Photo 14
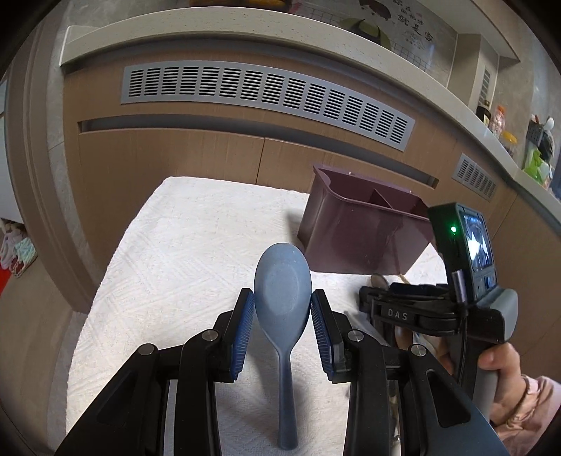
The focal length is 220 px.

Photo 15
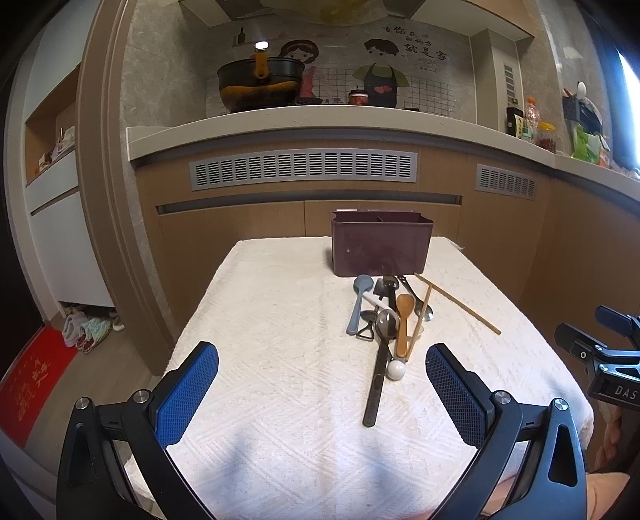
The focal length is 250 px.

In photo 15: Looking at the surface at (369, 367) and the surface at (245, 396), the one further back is the surface at (369, 367).
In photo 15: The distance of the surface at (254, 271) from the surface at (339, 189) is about 11.6 inches.
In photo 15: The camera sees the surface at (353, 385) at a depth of 9.6 inches.
